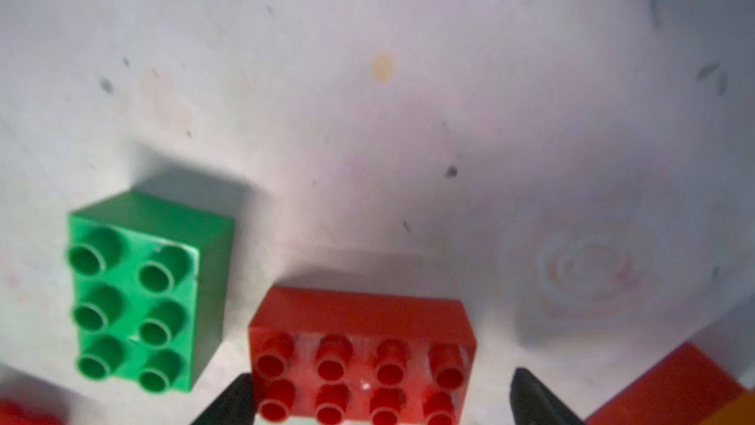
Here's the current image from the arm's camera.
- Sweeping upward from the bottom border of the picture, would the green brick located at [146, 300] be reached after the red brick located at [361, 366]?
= yes
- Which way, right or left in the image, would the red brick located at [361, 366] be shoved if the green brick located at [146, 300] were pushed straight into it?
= right
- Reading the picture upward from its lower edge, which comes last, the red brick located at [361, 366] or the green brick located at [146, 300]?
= the green brick
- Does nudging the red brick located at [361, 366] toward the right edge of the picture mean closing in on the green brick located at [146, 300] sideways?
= no
